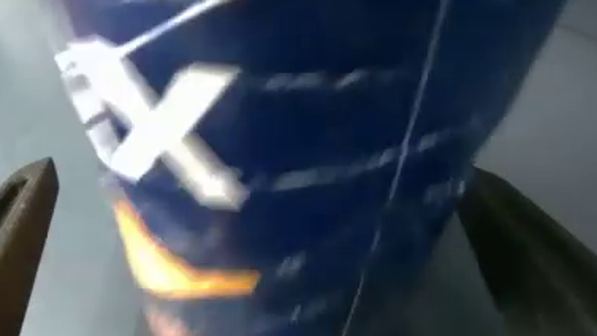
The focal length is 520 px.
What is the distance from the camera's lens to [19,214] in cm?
9.4

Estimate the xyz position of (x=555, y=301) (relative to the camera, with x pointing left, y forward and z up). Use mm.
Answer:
(-41, 91, -22)

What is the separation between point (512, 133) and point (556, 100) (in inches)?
1.37

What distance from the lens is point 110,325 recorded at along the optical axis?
172 mm

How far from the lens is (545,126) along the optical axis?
0.837ft

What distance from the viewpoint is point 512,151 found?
0.243 metres

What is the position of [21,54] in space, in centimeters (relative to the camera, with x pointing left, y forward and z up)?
(15.0, 26.7, 6.2)

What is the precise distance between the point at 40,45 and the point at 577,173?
0.883ft

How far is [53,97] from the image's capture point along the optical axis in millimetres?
247

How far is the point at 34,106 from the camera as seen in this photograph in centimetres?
24.2

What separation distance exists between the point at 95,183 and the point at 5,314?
0.440 ft

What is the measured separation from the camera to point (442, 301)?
0.189 m

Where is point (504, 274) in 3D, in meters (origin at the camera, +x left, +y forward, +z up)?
(-0.039, 0.106, -0.021)

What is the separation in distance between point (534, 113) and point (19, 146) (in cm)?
23.8

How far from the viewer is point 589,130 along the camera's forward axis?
0.254 m

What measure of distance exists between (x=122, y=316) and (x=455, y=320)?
0.377 ft

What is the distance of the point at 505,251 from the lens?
4.12 inches

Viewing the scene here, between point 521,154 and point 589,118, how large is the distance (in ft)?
0.142
